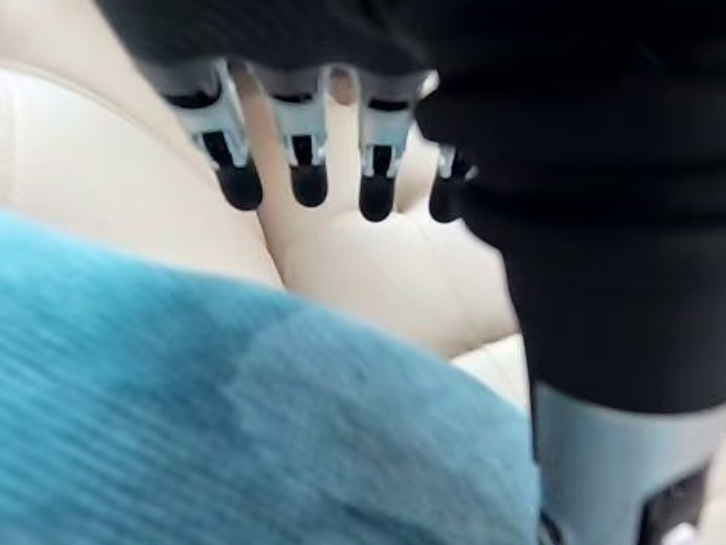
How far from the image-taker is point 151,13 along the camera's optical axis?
0.235 feet

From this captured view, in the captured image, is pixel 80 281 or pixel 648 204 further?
pixel 80 281

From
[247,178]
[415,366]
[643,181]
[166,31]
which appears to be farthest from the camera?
[247,178]

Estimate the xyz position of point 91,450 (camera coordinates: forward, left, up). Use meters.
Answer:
(0.082, 0.048, -0.032)

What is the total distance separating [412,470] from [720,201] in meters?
0.082

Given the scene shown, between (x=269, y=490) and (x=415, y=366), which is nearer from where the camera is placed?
(x=269, y=490)

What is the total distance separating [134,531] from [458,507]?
0.064 metres

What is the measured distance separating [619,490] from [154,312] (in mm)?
93

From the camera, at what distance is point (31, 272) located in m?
0.098

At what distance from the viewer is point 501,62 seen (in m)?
0.049

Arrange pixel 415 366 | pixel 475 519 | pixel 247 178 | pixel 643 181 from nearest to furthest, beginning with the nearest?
pixel 643 181
pixel 475 519
pixel 415 366
pixel 247 178

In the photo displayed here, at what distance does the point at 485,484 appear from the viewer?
0.335ft

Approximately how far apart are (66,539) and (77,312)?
0.044 meters

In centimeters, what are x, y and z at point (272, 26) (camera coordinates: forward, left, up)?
(7.1, 1.3, 3.6)

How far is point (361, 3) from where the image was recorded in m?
0.059

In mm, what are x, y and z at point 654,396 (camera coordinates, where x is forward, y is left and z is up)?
(53, -35, -15)

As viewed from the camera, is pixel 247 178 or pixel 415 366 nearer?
pixel 415 366

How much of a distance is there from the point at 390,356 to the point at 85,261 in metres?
0.074

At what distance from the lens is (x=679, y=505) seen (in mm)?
59

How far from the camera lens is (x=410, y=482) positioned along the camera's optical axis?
101 mm

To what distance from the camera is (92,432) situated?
0.084 meters

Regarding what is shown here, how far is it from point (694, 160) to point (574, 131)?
0.036 ft

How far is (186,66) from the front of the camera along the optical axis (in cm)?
9.1
